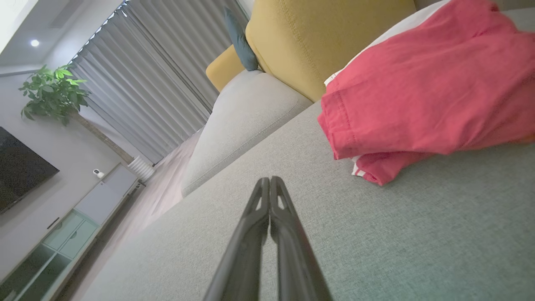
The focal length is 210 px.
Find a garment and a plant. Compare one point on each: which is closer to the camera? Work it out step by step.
Garment: at (421, 92), depth ≈ 16.5 cm
Plant: at (52, 92), depth ≈ 254.7 cm
Compare the depths: 16.5 < 254.7
Closer to the camera: garment
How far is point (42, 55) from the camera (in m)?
2.918
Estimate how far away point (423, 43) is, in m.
0.194
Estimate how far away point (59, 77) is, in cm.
267.3
